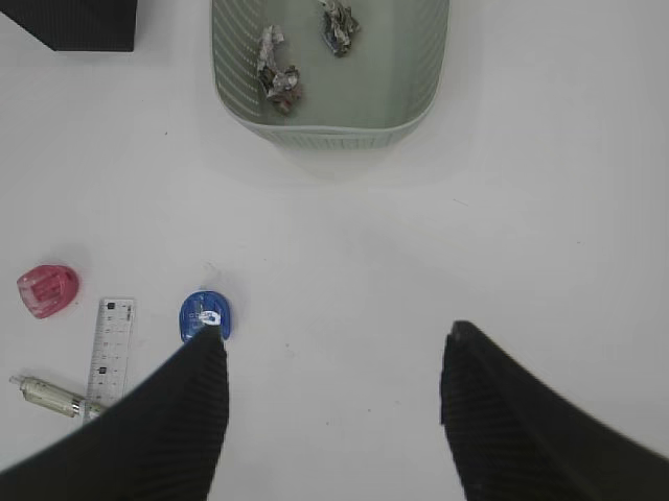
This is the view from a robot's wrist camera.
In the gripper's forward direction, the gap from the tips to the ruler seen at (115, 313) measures 256 millimetres.
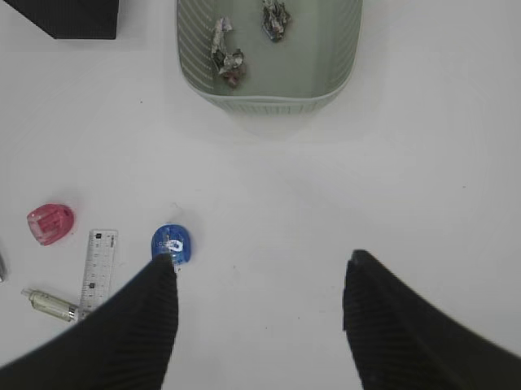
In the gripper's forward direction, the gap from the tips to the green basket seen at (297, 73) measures 326 millimetres.
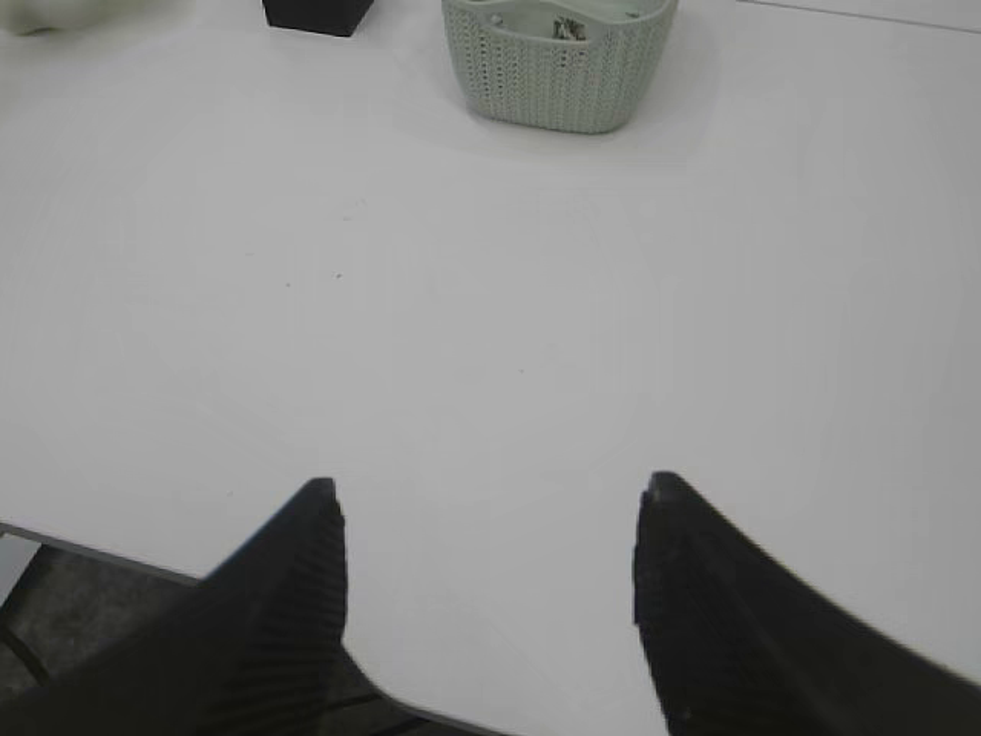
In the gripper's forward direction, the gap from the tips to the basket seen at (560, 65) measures 407 millimetres.
